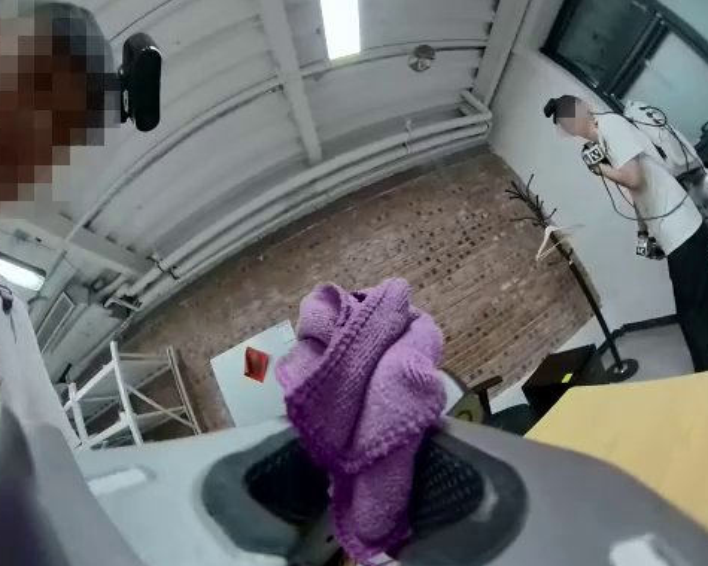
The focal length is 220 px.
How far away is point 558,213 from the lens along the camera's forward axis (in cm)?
174.2

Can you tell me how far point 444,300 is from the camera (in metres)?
1.69

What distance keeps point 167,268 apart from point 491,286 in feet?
8.83

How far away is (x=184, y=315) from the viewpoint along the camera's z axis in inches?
72.97

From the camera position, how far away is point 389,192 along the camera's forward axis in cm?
202.6

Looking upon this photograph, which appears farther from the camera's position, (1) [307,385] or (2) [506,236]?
(2) [506,236]

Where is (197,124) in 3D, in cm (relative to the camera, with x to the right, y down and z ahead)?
(-102.1, -105.2, 116.4)

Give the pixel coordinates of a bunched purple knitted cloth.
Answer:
[362,374]

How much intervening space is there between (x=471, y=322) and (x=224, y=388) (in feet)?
5.75

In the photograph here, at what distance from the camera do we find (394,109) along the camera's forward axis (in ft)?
5.91

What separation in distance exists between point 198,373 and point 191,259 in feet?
3.23

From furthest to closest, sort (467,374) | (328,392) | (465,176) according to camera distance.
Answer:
(465,176)
(467,374)
(328,392)

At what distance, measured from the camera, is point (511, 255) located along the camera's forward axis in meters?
1.75

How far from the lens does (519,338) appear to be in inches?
60.51

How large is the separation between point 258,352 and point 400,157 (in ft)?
6.23

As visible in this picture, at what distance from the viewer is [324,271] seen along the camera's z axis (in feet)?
6.08

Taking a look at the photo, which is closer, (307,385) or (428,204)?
(307,385)

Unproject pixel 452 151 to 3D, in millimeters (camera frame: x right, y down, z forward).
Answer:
(1021, -1428, 2113)
